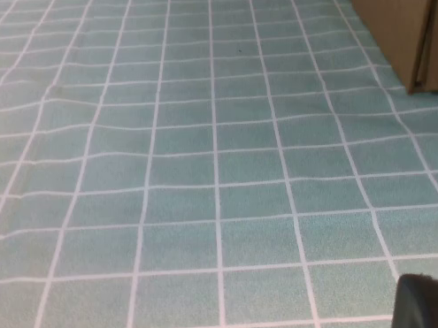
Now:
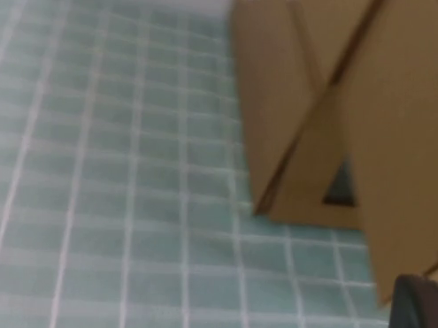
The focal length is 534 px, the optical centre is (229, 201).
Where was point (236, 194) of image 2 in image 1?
[383, 81]
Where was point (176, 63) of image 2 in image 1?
[289, 6]
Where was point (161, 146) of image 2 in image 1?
[291, 61]
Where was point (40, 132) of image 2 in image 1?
[172, 71]
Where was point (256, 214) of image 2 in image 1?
[411, 92]
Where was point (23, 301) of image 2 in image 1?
[184, 187]
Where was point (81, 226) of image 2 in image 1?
[227, 127]
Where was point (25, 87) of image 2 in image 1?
[152, 46]
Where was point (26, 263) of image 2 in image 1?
[181, 159]
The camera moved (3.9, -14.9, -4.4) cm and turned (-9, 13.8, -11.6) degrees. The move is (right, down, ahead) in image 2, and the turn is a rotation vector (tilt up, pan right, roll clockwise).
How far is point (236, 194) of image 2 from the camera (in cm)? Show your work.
Match in image 1: (383, 81)
Lens distortion: small
With the camera's turn undone = (383, 81) rotated by (9, -13.8, 11.6) degrees = (284, 18)
Parallax in y = 18 - 194 = -176 px
Pixels from centre = 18 - 201 = -183 px
Depth = (focal length * move down - pixels from centre * move ahead) / parallax = (534 * (-14.9) - (-183) * (-4.4)) / (-176) = (-7956.6 - 805.2) / (-176) = -8761.8 / (-176) = 49.8 cm
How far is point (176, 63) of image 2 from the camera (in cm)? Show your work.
Match in image 1: (289, 6)
Lens distortion: small
With the camera's turn undone = (289, 6) rotated by (9, -13.8, 11.6) degrees = (210, -89)
Parallax in y = -89 - 63 = -152 px
Pixels from centre = -89 - 201 = -290 px
Depth = (focal length * move down - pixels from centre * move ahead) / parallax = (534 * (-14.9) - (-290) * (-4.4)) / (-152) = (-7956.6 - 1276) / (-152) = -9232.6 / (-152) = 60.7 cm
